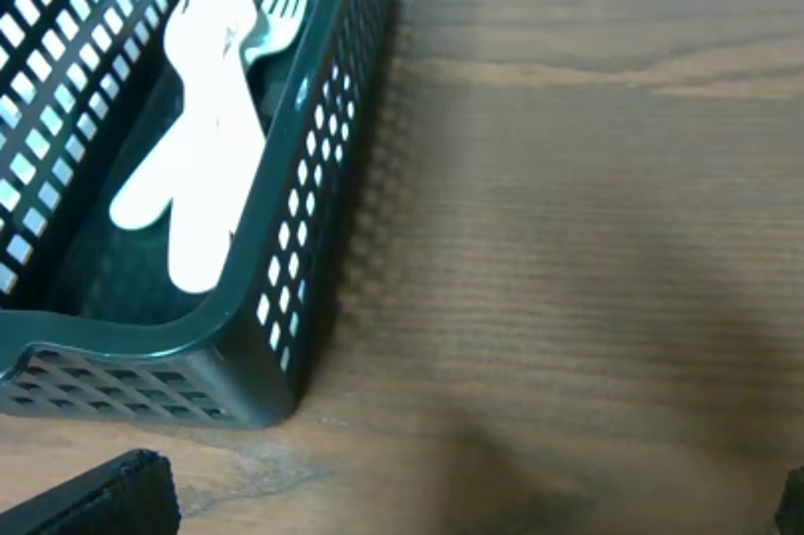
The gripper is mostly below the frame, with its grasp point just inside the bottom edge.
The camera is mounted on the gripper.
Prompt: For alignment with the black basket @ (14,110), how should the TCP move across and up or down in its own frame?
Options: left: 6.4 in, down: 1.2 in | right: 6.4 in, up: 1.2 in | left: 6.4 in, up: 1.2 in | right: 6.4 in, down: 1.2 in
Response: left: 6.4 in, up: 1.2 in

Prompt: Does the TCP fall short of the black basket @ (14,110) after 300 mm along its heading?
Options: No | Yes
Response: No

